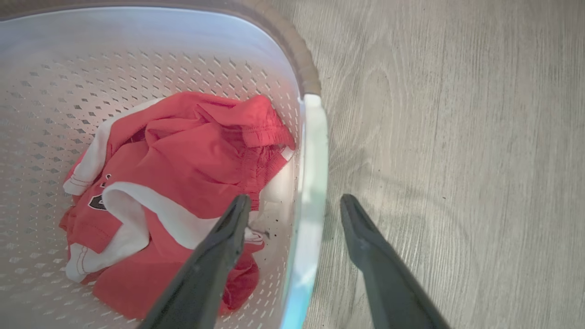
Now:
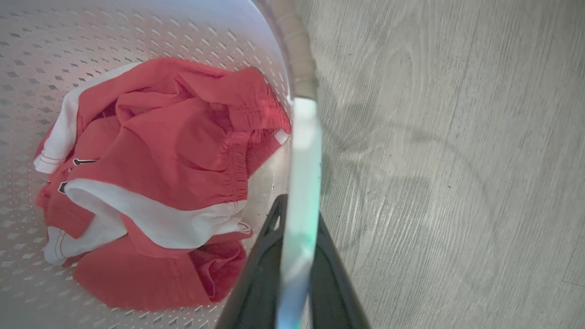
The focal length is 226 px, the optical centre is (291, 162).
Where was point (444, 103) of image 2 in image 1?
[425, 115]
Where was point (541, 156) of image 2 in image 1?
[532, 158]
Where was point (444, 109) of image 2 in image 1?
[426, 121]
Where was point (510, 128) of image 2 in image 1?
[494, 134]
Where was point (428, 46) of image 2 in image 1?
[402, 65]
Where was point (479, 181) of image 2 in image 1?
[474, 189]
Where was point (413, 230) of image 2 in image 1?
[414, 247]
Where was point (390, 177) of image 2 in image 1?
[383, 193]
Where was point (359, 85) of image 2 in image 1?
[341, 105]
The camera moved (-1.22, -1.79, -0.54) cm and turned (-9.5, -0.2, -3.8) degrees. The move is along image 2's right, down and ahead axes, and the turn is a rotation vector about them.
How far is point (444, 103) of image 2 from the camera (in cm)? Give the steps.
Match in image 1: (425, 115)
Lens distortion: small
With the camera's turn undone = (425, 115) rotated by (9.5, 0.2, 3.8) degrees = (437, 84)
Shift in y = 84 - 103 = -19 px
Pixels from centre = 84 - 162 = -78 px
Depth = (focal length × move down - pixels from centre × move ahead) / shift = (226 × (-1.79) - (-78) × (-0.54)) / (-19) = (-404.54 - 42.12) / (-19) = -446.66 / (-19) = 23.5 cm
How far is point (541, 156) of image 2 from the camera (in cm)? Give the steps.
Match in image 1: (532, 158)
Lens distortion: too large to triangulate
Depth by eye ≈ 23.5 cm
